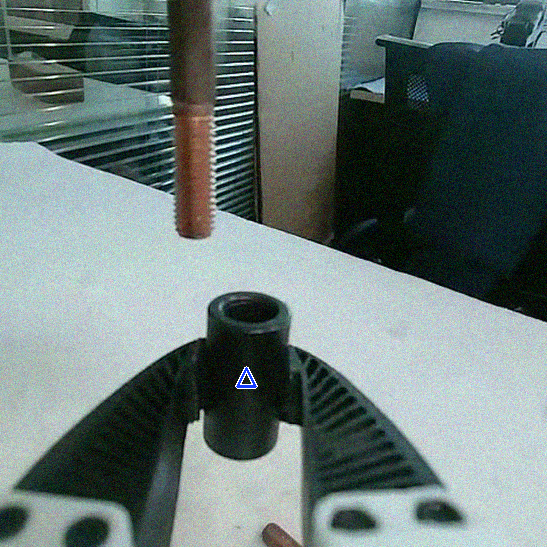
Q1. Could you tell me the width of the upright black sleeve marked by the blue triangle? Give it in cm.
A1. 2.0 centimeters.

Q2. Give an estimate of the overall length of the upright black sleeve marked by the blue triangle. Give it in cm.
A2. 4.1 centimeters.

